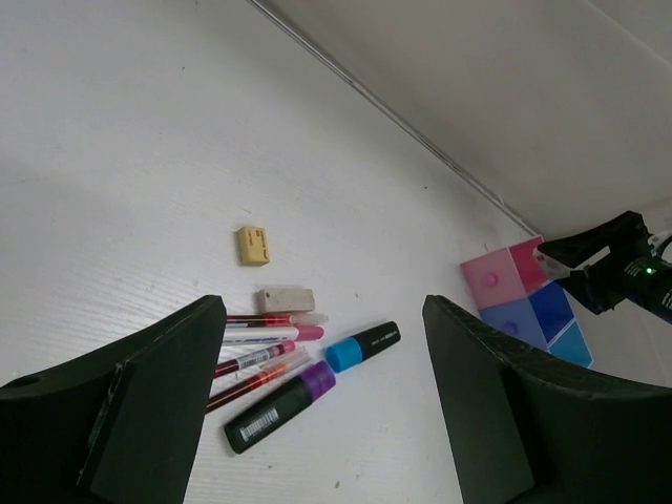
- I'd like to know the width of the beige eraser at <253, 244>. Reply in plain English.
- Something like 24 millimetres.
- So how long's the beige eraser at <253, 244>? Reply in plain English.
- Around 34 millimetres, longest side.
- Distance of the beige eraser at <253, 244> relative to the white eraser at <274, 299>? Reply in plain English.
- Looks like 51 millimetres.
